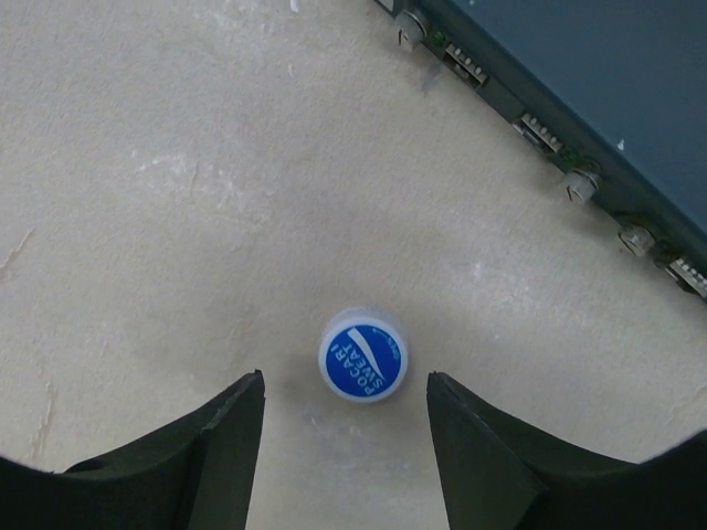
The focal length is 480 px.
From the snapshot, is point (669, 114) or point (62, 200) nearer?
point (669, 114)

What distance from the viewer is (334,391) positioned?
172 millimetres

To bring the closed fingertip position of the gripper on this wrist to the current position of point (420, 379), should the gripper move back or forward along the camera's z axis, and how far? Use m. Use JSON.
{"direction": "forward", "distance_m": 0.026}

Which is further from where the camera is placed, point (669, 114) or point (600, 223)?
point (600, 223)

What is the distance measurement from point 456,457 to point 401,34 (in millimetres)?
114

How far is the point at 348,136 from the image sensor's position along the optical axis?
0.536 feet

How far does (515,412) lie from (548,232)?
65mm

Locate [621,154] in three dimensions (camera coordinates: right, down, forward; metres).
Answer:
(0.067, -0.028, 0.120)

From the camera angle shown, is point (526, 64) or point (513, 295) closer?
point (526, 64)

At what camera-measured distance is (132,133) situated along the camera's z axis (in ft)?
0.542

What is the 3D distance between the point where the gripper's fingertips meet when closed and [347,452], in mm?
42

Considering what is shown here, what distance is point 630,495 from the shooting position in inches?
1.73

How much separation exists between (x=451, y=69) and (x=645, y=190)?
0.070 metres

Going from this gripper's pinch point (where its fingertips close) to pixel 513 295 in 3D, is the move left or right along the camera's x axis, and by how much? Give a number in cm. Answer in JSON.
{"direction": "right", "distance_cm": 5.8}

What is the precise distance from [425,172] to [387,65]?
0.038 metres

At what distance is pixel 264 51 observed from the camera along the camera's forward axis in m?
0.161

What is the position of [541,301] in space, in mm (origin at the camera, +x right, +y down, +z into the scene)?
(66, 13, 167)

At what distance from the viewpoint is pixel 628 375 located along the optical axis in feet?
0.554

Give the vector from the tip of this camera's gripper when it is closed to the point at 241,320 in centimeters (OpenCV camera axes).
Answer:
(-3.8, -1.8, 2.5)

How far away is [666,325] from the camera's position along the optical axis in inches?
6.56

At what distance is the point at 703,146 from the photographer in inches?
4.69

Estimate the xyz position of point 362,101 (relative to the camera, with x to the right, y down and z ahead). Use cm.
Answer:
(0.3, -5.5, 16.2)

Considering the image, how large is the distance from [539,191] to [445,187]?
0.105 ft

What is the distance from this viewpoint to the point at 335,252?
0.549 ft

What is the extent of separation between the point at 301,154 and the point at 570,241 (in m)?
0.097
